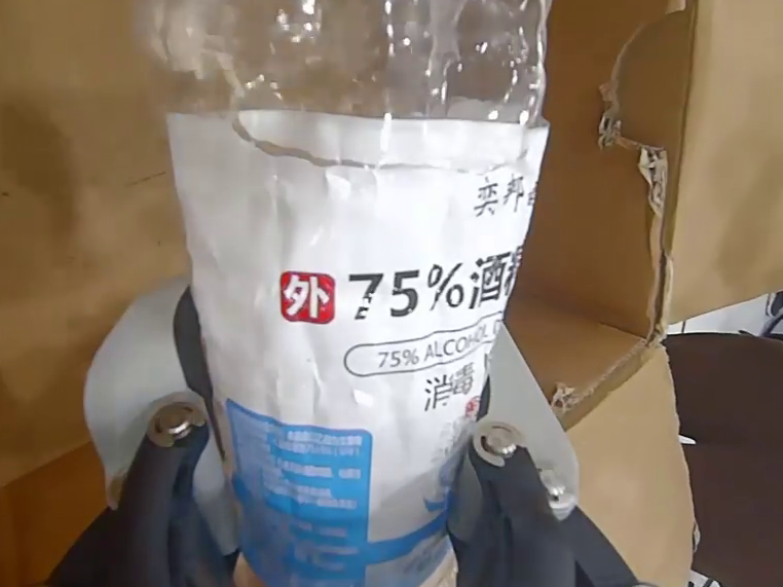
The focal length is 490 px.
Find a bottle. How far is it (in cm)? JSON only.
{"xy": [363, 206], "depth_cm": 6.5}
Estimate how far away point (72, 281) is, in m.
0.22
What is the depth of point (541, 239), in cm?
26.9
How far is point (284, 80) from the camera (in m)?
0.06
